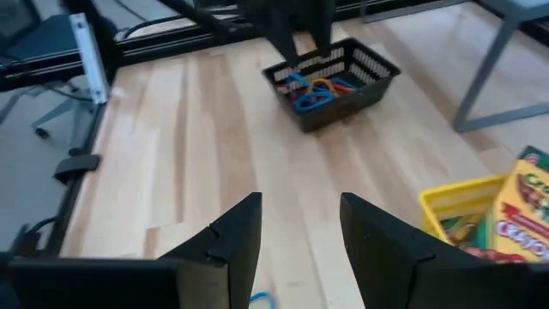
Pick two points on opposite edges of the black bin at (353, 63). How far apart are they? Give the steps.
Real size ≈ 15.6 cm
Edge pixels: (280, 103), (385, 59)
Size in the image = √((385 − 280)² + (103 − 59)²) = 114 px
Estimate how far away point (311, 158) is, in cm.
35.5
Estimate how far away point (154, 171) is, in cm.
37.2
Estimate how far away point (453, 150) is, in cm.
33.7
